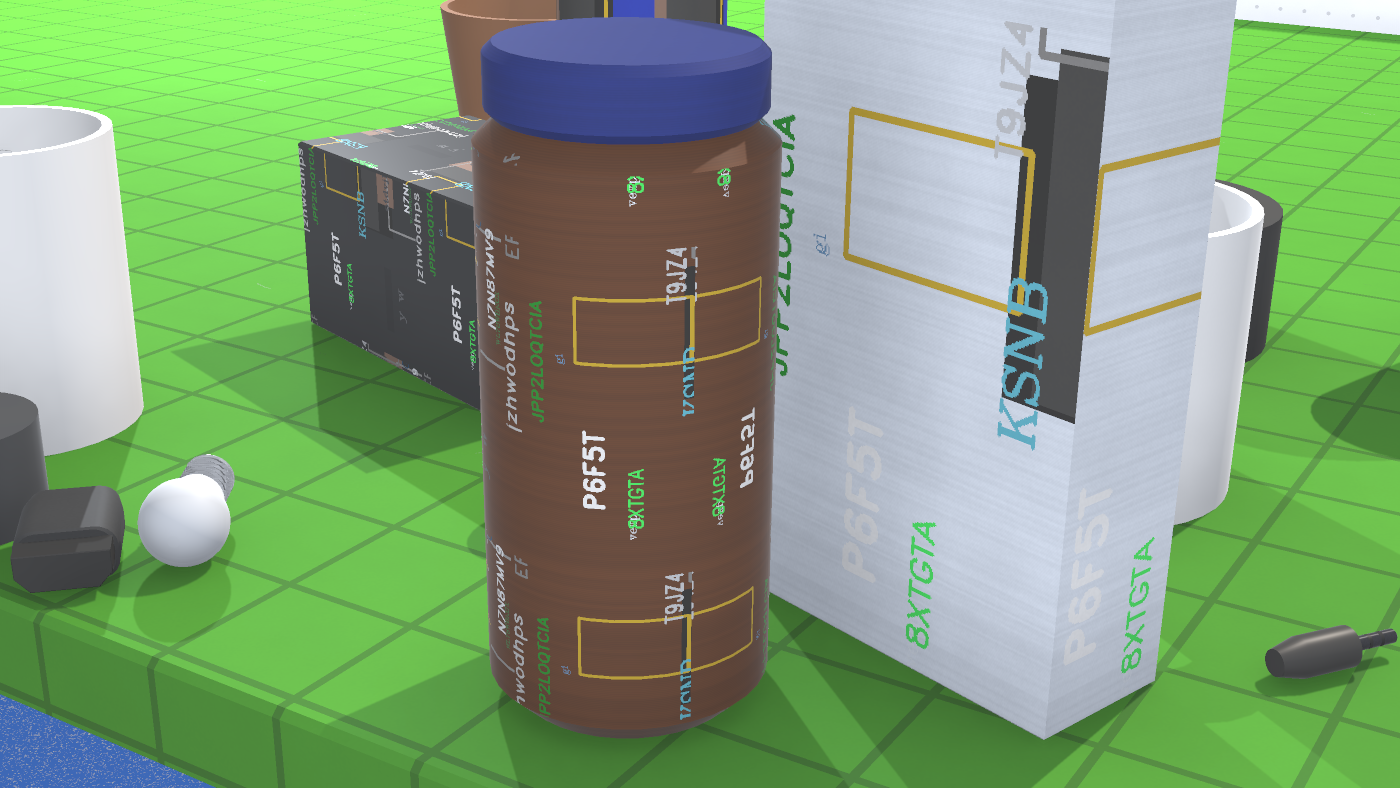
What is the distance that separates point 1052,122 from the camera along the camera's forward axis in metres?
0.34

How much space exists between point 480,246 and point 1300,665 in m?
0.21

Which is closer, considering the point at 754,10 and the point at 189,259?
the point at 189,259

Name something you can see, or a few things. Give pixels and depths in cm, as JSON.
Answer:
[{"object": "mug", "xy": [65, 276], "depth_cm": 50.9}, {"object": "bulb", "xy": [188, 513], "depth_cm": 44.3}]

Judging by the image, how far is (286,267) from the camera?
0.70m

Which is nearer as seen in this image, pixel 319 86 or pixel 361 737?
pixel 361 737

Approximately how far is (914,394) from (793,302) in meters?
0.04

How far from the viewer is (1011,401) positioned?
0.37 m

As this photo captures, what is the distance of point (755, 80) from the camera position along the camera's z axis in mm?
342

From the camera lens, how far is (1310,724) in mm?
391

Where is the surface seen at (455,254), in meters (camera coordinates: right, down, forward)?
(-0.076, -0.043, 0.546)

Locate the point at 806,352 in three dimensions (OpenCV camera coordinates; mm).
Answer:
(25, -10, 413)

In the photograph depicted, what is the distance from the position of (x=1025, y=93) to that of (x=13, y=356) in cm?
31.1

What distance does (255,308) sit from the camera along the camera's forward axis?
649 millimetres

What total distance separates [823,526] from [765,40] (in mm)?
115

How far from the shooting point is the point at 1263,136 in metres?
0.93

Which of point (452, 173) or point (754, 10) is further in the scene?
point (754, 10)

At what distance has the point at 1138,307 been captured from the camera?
35.8 centimetres
